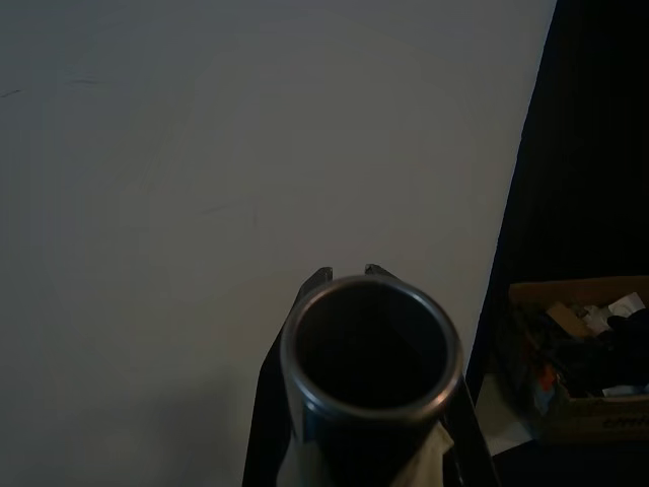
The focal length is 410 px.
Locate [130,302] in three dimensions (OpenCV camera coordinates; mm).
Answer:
(-156, 46, 324)

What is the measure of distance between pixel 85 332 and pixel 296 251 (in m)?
0.183

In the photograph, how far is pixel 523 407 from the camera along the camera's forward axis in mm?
832

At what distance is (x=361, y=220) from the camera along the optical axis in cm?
34.9

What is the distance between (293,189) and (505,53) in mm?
186

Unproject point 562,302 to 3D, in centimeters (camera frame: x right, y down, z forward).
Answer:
(51.8, 12.6, 87.5)

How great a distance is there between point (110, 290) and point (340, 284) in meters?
0.300

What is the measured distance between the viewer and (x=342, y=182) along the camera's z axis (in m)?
0.321

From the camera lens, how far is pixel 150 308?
1.092 ft

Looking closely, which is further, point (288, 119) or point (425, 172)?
point (425, 172)

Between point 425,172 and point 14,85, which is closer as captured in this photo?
point 14,85

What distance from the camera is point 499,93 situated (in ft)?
1.032

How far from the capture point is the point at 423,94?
297 mm

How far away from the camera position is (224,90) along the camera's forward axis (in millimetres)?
253

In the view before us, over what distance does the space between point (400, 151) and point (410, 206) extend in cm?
5.7

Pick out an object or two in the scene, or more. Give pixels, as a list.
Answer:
- metal tube (370,354)

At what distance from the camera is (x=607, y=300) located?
2.896ft

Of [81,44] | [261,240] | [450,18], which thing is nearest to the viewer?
[81,44]
